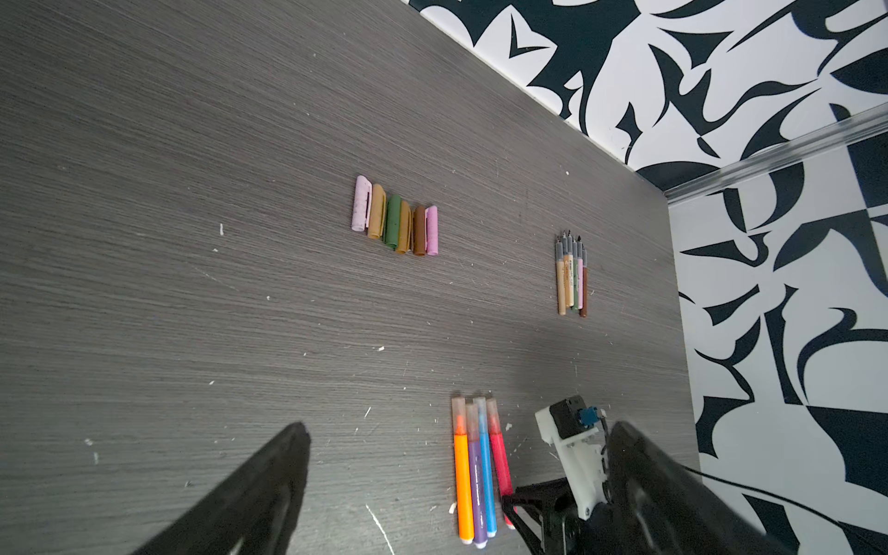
Prompt: Would the gripper have to move left or right to meet the lilac pen located at (476, 467)?
[A] left [B] right
Response: [B]

Prompt: How much more forward travel do the fingers need to be level with the lilac pen located at (476, 467)?
[A] 0.15 m [B] 0.07 m
Response: [A]

